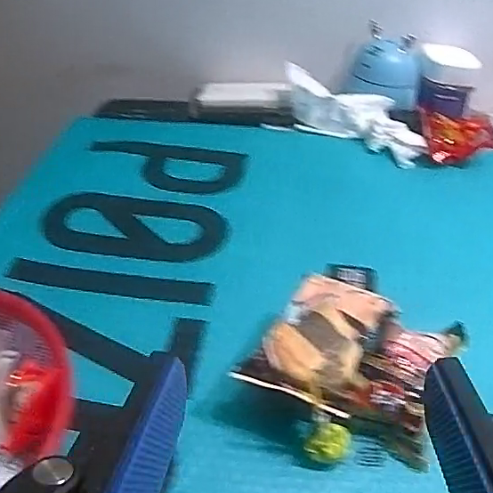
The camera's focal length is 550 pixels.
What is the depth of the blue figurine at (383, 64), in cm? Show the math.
Physical span ≈ 7.5 cm
Endpoints: (357, 55), (418, 76)
Span in the image = √((418 − 357)² + (76 − 55)²) = 65 px
Depth = focal length × physical span ÷ span in the image = 550 × 7.5 ÷ 65 = 63.5 cm
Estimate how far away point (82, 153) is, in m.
0.546
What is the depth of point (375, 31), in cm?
62.0
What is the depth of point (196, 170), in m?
0.539
